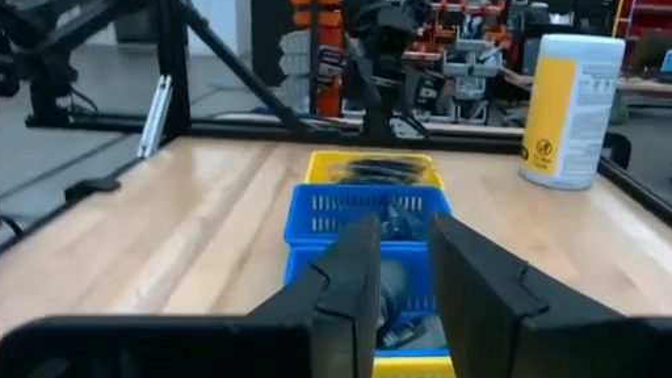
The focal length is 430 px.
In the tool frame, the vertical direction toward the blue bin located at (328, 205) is down.
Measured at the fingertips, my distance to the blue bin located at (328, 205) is 344mm.
